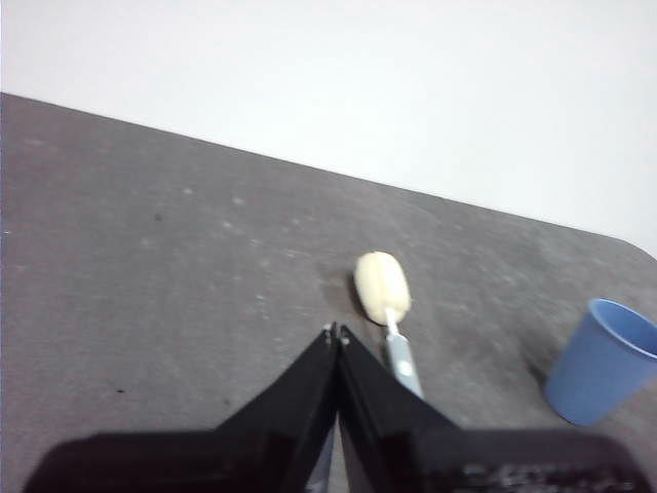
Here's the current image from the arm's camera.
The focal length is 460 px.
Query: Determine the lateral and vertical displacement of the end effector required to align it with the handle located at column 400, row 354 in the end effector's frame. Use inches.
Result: 2.3 inches to the right / 6.6 inches down
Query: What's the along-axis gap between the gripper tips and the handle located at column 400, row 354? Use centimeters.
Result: roughly 24.5 centimeters
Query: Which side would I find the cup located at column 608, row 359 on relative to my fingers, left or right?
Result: right
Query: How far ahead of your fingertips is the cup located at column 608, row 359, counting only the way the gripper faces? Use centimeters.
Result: roughly 24.1 centimeters
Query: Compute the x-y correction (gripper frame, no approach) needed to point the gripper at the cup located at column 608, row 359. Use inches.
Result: 9.5 inches to the right / 6.6 inches down
